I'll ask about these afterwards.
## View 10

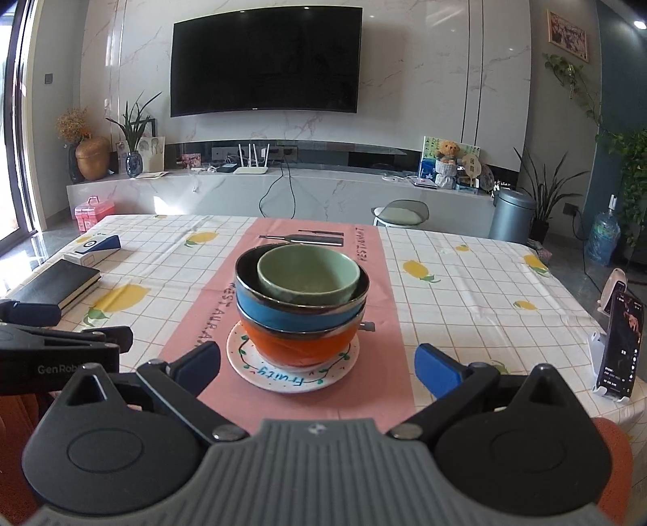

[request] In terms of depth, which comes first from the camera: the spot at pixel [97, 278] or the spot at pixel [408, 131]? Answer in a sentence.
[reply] Between the spot at pixel [97, 278] and the spot at pixel [408, 131], the lens is nearest to the spot at pixel [97, 278].
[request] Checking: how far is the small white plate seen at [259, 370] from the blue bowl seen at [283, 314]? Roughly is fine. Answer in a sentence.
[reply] The distance of the small white plate seen at [259, 370] from the blue bowl seen at [283, 314] is about 9 cm.
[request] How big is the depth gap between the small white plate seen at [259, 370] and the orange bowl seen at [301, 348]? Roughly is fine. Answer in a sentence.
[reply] Measured from the camera, the small white plate seen at [259, 370] sits behind the orange bowl seen at [301, 348] by 4 cm.
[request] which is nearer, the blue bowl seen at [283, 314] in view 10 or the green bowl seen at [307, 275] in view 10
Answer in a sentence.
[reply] Looking at the blue bowl seen at [283, 314] in view 10 and the green bowl seen at [307, 275] in view 10, what sits nearer the lens is the blue bowl.
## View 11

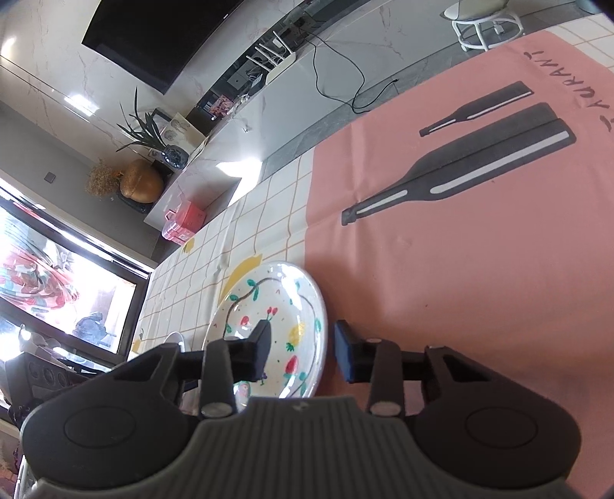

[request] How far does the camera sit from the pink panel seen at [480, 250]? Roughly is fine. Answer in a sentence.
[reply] The pink panel seen at [480, 250] has a depth from the camera of 12 cm.
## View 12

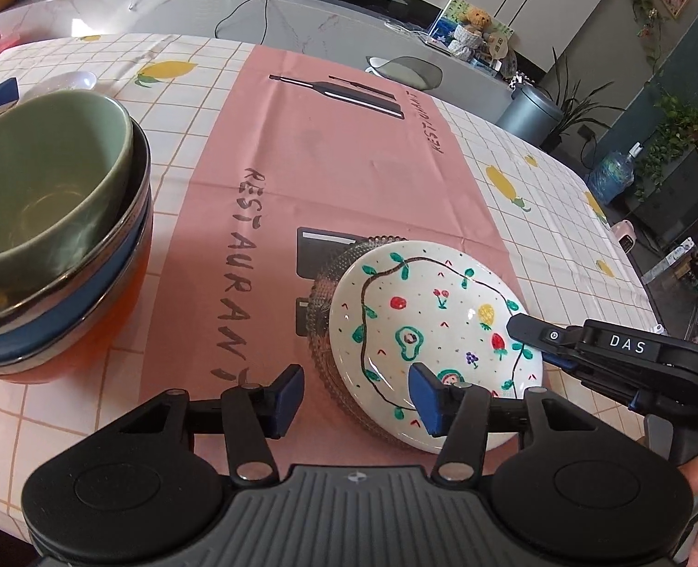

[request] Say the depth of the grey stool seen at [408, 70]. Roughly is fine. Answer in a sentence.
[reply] Looking through the camera, the grey stool seen at [408, 70] is about 105 cm away.
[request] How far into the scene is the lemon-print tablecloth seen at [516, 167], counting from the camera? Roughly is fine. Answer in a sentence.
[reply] The camera depth at the lemon-print tablecloth seen at [516, 167] is 46 cm.
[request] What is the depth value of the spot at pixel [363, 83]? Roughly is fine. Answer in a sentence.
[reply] The picture puts the spot at pixel [363, 83] at a depth of 42 cm.
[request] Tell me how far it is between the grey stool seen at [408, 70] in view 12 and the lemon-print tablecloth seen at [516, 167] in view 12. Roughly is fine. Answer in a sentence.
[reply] The vector from the grey stool seen at [408, 70] in view 12 to the lemon-print tablecloth seen at [516, 167] in view 12 has a length of 83 cm.
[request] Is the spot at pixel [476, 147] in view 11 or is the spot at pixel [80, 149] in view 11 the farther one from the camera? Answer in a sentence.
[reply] Seen from the camera, of the spot at pixel [476, 147] in view 11 and the spot at pixel [80, 149] in view 11 the further one is the spot at pixel [80, 149] in view 11.
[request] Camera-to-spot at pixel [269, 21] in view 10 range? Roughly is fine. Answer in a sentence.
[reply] The spot at pixel [269, 21] in view 10 lies at roughly 129 cm from the camera.
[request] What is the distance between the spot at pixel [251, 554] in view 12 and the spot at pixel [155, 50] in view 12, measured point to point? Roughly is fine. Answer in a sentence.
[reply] distance from the spot at pixel [251, 554] in view 12 to the spot at pixel [155, 50] in view 12 is roughly 49 cm
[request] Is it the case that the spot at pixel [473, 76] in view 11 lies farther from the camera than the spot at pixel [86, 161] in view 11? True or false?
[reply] False
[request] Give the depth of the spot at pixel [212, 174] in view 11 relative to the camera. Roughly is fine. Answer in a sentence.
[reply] Measured from the camera, the spot at pixel [212, 174] in view 11 is 160 cm away.
